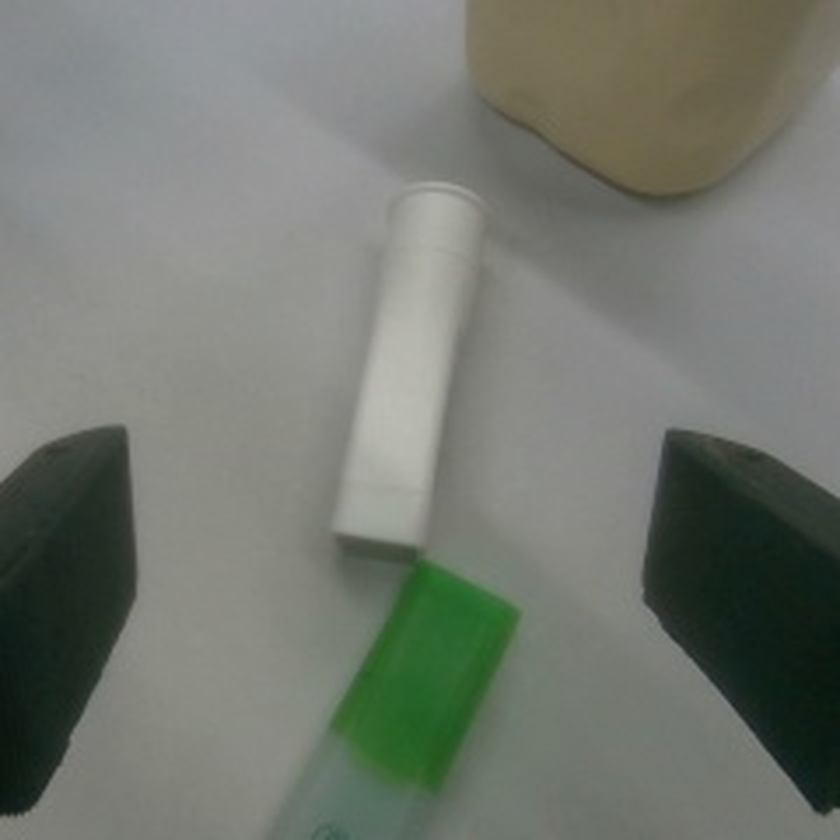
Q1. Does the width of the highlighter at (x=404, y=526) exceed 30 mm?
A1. Nope

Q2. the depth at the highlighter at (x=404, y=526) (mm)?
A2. Roughly 156 mm from the viewpoint.

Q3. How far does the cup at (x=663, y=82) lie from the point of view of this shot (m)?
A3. Roughly 0.170 m from the viewpoint.

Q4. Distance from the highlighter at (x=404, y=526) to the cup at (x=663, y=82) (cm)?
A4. My estimate is 11.5 cm.

